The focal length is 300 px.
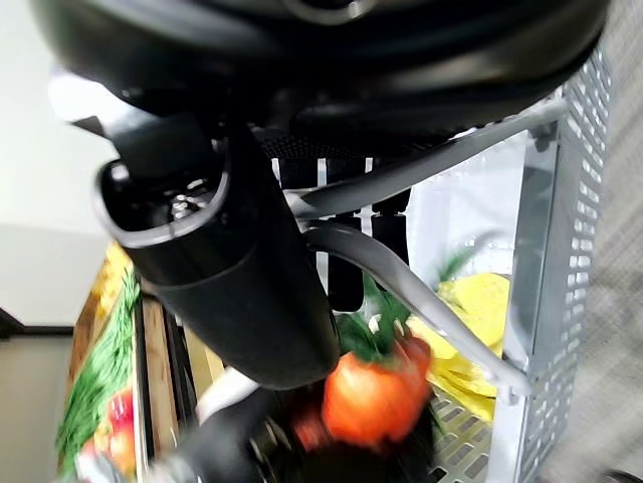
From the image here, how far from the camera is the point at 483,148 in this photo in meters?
0.11

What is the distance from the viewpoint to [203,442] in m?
0.14

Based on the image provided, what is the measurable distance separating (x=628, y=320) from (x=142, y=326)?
3.111 feet

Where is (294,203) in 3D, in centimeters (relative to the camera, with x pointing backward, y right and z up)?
(-9.4, -0.8, 1.5)

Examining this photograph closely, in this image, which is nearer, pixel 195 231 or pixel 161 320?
pixel 195 231

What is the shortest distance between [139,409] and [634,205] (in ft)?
3.07

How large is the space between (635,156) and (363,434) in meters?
0.69

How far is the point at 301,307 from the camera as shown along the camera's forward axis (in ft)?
0.23

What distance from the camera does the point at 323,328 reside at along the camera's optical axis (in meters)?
0.08

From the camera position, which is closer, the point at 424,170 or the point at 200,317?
the point at 200,317

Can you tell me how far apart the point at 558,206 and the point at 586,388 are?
59.8 centimetres

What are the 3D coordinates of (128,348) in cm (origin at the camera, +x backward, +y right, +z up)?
(-65.7, -41.7, -21.1)

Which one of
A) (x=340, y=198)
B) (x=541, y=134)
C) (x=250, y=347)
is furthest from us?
(x=541, y=134)

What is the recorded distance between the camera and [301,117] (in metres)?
0.06

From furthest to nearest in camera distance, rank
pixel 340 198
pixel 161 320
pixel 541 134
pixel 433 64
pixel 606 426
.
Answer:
pixel 161 320 → pixel 606 426 → pixel 541 134 → pixel 340 198 → pixel 433 64

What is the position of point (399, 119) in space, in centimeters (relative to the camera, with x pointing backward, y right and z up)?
(-5.7, 1.5, 2.5)

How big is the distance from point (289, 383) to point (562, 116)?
0.559 feet

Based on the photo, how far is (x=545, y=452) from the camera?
19.2 cm

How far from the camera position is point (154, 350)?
25.86 inches

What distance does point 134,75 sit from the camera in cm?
4.5

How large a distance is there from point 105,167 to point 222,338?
0.04 m

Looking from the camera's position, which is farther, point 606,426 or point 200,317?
point 606,426

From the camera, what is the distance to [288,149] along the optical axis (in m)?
0.07
